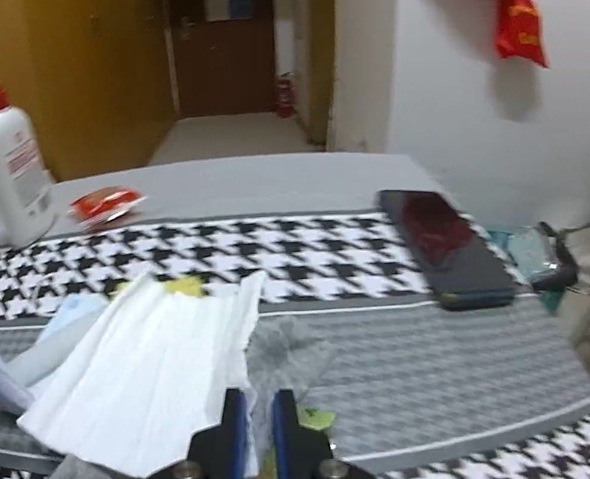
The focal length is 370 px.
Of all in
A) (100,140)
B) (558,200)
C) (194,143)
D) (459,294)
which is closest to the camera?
(459,294)

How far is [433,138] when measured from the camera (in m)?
1.246

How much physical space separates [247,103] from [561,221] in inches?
120.09

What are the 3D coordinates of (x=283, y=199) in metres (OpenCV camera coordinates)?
(-0.011, -0.041, 0.369)

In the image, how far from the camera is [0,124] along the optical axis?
0.249 m

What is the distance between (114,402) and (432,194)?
0.343m

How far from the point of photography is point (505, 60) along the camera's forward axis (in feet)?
3.518

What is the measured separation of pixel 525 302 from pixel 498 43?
118.8 centimetres

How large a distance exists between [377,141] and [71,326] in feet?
4.307

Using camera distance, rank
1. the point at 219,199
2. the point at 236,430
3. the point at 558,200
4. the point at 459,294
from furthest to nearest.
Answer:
1. the point at 558,200
2. the point at 219,199
3. the point at 459,294
4. the point at 236,430

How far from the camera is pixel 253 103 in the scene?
3.606m

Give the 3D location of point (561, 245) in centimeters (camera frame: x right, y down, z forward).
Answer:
(110.4, -3.4, 121.6)

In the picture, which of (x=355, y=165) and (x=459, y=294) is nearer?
(x=459, y=294)

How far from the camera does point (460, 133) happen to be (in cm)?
123.5

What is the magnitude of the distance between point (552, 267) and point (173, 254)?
1427mm

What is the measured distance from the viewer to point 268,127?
126.56 inches

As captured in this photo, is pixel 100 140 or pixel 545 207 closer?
pixel 545 207

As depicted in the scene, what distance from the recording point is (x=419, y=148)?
1.264 metres

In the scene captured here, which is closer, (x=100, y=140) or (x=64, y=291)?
(x=64, y=291)

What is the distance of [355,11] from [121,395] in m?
1.685

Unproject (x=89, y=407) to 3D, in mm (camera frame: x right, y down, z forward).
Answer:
(-95, 75, 135)

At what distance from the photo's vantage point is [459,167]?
131.2 centimetres

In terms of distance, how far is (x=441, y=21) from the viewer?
100.3cm
